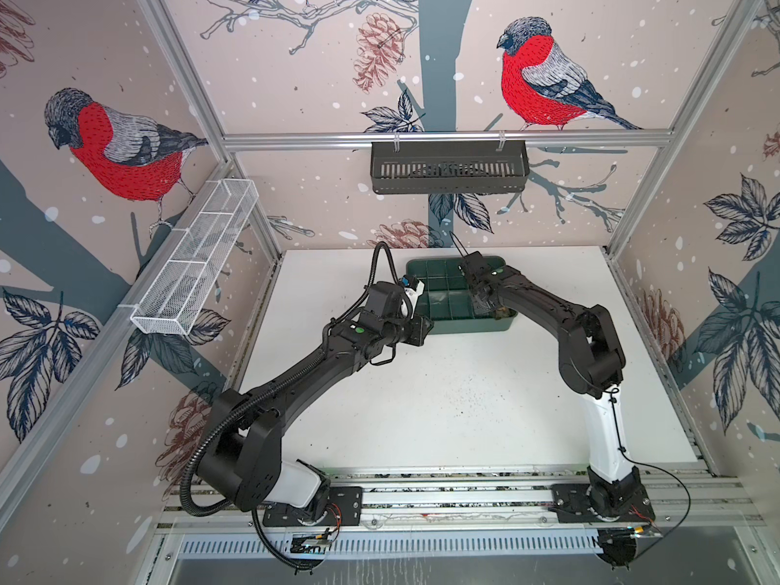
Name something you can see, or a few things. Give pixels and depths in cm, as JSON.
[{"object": "aluminium top crossbar", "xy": [488, 140], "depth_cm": 92.2}, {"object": "black hanging wire basket", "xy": [402, 171], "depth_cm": 106.8}, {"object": "white wire mesh shelf", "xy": [170, 304], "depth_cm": 70.6}]
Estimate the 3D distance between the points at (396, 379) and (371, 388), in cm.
6.9
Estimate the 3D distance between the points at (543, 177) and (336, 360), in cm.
83.3
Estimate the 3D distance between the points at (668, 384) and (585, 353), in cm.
59.6
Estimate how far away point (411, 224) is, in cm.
119.5
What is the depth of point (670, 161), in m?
0.97
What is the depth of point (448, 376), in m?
0.94
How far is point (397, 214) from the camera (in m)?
1.16
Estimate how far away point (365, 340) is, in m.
0.61
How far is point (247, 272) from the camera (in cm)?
111.4
